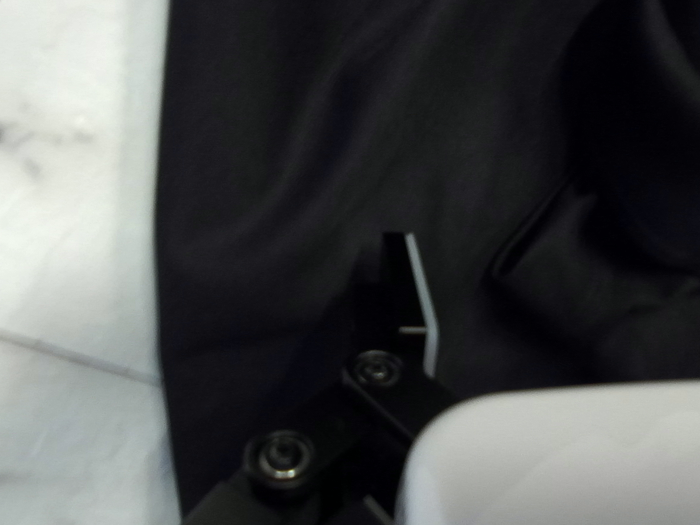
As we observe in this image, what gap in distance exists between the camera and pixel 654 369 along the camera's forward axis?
212 mm

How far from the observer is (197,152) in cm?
13.9

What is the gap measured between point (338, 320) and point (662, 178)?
100 millimetres

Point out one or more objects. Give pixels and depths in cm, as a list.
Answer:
- shirt (307,129): 14.8 cm

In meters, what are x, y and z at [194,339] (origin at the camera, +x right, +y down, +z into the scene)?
(-0.039, 0.019, 0.153)

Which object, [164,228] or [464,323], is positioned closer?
[164,228]

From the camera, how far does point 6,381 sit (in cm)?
14.6

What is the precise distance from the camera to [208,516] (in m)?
0.090

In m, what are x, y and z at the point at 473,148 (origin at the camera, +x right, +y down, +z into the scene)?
(0.034, -0.032, 0.175)

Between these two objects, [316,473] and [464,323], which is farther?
[464,323]

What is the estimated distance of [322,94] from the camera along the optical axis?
14.9 centimetres

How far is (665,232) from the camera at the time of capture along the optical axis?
0.186 m

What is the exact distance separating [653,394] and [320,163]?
9.1 centimetres

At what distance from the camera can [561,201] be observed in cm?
19.3

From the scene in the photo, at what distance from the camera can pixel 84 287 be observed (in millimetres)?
147

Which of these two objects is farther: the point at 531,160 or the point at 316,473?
the point at 531,160

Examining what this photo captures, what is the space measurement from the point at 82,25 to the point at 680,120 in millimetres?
150

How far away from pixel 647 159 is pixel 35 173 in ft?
0.523
